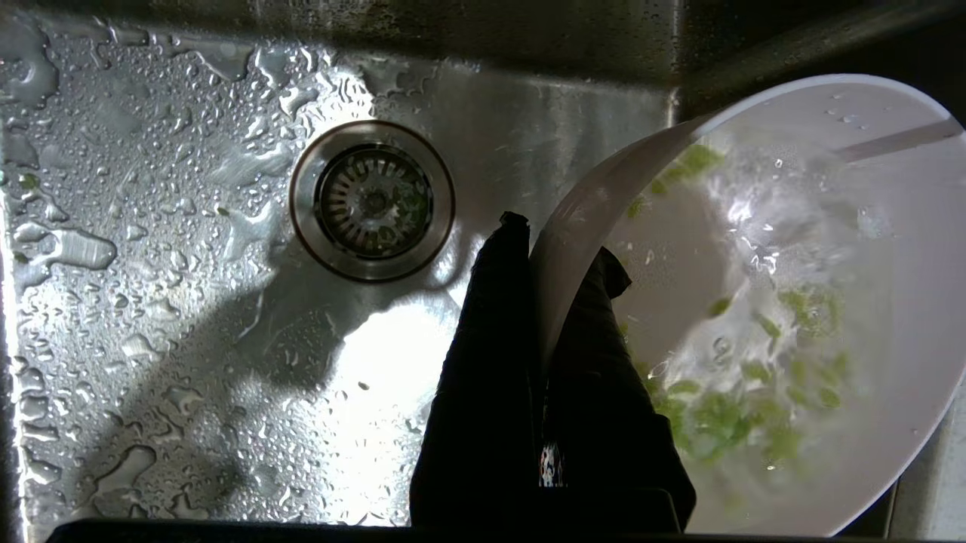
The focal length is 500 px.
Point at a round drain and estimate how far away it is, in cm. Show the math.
Position in the image: (370, 183)
Endpoints: (292, 209), (451, 192)
Size in the image = sqrt((451 - 292)^2 + (209 - 192)^2) = 160 px
True size: about 11.4 cm
Distance from the camera = focal length * true size / size in the image = 500 * 11.4 / 160 = 35.6 cm
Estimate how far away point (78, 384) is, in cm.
33.0
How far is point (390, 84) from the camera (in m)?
0.342
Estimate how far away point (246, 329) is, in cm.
35.1
